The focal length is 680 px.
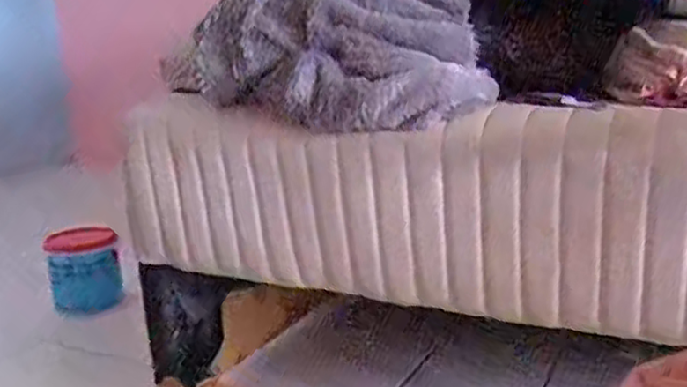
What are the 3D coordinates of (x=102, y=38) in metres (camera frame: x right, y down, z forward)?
(-0.549, -0.354, 1.631)

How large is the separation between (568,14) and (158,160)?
73.3 centimetres

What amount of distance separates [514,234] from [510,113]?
165 mm

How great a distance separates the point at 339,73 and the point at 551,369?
780mm

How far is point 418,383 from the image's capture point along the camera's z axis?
1397mm

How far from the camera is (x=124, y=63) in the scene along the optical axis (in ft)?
5.429

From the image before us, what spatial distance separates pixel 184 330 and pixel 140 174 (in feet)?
1.126

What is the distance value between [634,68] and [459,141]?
0.314 metres

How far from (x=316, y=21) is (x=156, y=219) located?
46.8cm

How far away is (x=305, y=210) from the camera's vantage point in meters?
1.069

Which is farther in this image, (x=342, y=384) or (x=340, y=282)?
(x=342, y=384)

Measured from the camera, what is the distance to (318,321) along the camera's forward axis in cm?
151.6

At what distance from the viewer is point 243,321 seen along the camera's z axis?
1585mm

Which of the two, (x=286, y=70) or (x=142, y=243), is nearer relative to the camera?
(x=286, y=70)

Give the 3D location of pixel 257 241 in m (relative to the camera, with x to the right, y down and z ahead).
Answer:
(-0.140, 0.078, 1.130)

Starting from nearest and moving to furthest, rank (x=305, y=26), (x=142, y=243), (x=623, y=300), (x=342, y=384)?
(x=623, y=300) → (x=305, y=26) → (x=142, y=243) → (x=342, y=384)

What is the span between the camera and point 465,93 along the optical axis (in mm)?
951

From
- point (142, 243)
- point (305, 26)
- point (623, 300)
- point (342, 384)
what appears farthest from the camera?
point (342, 384)

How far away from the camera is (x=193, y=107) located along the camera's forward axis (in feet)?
3.703

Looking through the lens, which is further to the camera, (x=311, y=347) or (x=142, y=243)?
(x=311, y=347)

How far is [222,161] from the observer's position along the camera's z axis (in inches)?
44.34

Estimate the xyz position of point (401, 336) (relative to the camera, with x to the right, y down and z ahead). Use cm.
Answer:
(12.6, 31.1, 147.2)

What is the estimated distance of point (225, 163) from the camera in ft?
3.691
